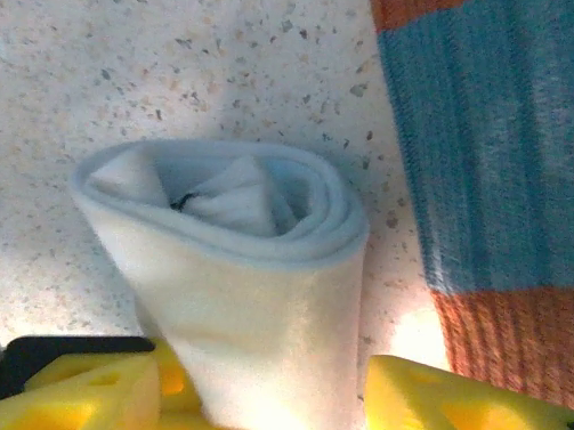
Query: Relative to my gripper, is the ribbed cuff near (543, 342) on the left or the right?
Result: I'd say right.
